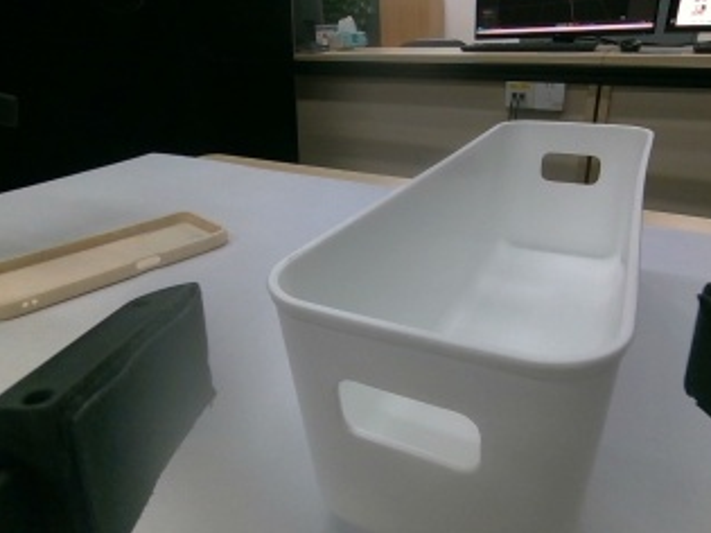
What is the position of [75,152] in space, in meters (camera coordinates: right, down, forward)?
(-0.803, -0.330, 1.487)

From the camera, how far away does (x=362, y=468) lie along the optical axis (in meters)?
0.153

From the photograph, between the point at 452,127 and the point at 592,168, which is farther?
the point at 452,127

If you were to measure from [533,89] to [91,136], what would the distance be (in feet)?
4.282

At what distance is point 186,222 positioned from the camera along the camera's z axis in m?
0.466

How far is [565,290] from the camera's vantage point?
0.309m

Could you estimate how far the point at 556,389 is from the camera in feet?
0.339

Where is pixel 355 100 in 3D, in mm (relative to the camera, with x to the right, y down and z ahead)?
(3, -586, 1735)

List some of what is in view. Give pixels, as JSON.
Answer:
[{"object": "bin", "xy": [463, 335]}, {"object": "case", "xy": [93, 265]}]

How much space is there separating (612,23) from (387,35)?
3449mm

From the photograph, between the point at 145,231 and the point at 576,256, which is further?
the point at 145,231

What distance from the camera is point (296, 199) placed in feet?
1.656

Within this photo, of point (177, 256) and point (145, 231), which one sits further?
point (145, 231)

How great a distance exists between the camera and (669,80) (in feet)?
3.068

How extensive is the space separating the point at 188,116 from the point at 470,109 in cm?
93.9

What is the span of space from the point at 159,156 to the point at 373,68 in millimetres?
755

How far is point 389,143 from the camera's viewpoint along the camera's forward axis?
1.734 m

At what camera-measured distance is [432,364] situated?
0.382 feet
